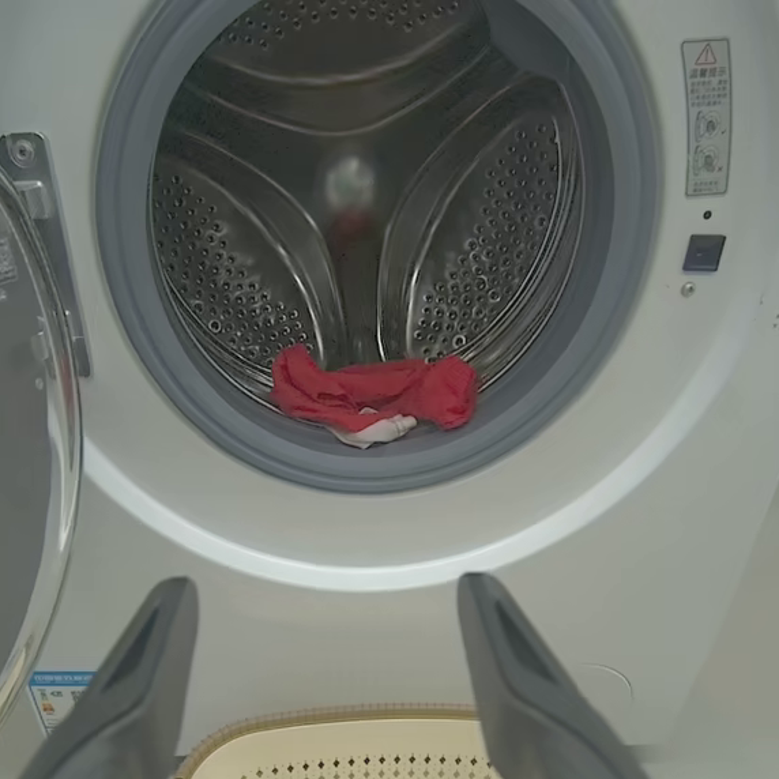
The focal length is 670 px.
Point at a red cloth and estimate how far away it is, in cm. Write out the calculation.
Location: (416, 390)
Edges: (274, 384), (475, 399)
Size in pixels = sqrt((475 - 274)^2 + (399 - 384)^2) = 202 px
Physical size ≈ 14.6 cm
Distance = focal length * physical size / size in pixels = 670 * 14.6 / 202 = 48.4 cm
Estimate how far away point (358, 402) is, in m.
0.510
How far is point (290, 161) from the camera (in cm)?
66.3
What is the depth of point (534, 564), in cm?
46.4
